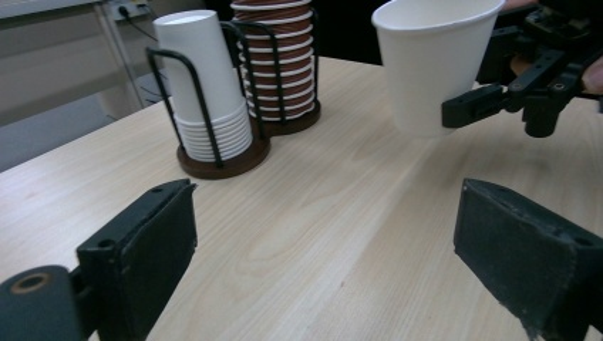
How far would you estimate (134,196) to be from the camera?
12.20 inches

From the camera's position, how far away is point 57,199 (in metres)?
0.314

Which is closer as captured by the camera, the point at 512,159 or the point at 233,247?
the point at 233,247

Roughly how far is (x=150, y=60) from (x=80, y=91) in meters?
1.408

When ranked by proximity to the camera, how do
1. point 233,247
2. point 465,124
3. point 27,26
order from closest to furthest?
point 465,124 → point 233,247 → point 27,26

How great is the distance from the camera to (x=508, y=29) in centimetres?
24.1

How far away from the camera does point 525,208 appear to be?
2.85 inches

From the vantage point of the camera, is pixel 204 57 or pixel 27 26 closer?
pixel 204 57

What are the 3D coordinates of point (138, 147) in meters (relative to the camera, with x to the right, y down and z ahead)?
(-0.205, -0.030, 0.387)

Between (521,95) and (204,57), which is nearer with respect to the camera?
(521,95)

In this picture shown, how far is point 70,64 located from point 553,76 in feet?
5.421

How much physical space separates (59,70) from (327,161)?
1.478 m

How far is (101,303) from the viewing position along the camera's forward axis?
0.061 meters

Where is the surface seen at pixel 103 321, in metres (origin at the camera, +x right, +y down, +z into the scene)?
(-0.040, 0.031, 0.062)

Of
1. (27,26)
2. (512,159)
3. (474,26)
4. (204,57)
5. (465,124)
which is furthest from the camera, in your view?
(27,26)

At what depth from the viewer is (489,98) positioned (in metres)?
0.213

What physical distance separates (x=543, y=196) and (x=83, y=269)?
33.2cm

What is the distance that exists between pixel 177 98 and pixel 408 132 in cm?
21.5

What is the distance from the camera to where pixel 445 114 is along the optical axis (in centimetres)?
22.2

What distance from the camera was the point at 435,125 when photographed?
0.774 ft

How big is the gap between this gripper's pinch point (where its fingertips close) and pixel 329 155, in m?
0.231

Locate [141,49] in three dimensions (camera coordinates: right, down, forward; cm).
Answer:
(-78.4, -59.9, 150.3)

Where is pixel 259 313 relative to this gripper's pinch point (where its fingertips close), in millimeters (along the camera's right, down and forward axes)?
(-37, 87, 91)

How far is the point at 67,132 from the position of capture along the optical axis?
180.6cm

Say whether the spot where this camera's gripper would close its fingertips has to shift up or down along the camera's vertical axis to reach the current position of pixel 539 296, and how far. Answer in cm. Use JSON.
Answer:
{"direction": "down", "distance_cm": 1.9}

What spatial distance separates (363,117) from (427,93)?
18.3 centimetres

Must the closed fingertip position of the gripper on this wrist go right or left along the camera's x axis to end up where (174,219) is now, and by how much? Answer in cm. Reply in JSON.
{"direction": "left", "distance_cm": 4.3}
